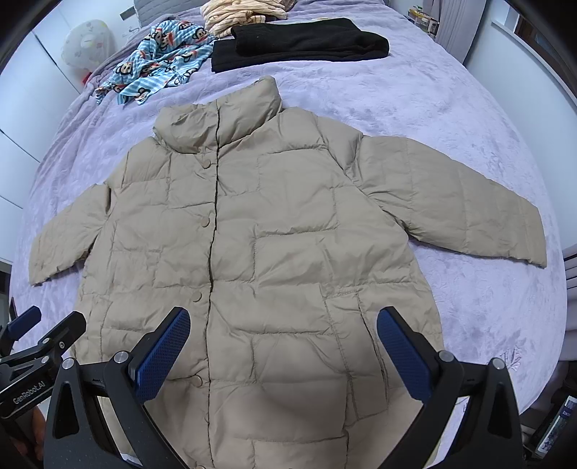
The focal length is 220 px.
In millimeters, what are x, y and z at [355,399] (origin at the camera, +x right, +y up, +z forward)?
(74, -154, 178)

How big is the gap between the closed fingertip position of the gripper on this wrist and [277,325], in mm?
100

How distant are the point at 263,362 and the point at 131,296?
19.3 centimetres

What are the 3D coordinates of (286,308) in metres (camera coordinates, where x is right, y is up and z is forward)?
(0.005, -0.065, 0.226)

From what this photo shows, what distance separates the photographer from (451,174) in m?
0.248

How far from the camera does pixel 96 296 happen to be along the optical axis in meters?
0.256

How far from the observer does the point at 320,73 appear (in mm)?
366

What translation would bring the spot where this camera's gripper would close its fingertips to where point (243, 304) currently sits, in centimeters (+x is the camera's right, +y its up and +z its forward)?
(-4.2, -2.6, 10.4)

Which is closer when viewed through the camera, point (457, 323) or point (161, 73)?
point (457, 323)

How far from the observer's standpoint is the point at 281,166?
285 millimetres

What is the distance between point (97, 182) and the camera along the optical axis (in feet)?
1.183

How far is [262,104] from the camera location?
0.284 meters

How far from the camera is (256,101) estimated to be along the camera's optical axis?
0.924 ft

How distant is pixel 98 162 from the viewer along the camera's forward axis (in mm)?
379

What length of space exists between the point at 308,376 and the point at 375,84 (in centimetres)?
52.4

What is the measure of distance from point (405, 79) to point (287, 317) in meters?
0.562

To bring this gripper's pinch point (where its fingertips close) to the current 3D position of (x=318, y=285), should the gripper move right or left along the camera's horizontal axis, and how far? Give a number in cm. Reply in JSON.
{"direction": "right", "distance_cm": 3.9}

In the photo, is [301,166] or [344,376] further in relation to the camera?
[301,166]

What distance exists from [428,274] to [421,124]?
0.275 m

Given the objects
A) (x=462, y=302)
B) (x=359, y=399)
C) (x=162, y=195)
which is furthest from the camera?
(x=162, y=195)

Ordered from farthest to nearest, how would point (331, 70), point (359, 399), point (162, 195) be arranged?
point (331, 70) → point (162, 195) → point (359, 399)

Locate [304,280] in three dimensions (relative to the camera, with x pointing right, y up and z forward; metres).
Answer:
(0.025, -0.037, 0.238)

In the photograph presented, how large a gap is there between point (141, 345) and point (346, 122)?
15.49 inches

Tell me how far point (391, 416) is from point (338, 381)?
0.081 m

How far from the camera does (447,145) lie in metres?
0.285

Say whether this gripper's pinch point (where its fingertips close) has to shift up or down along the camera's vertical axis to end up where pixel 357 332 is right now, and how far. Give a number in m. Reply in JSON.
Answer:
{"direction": "down", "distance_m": 0.052}
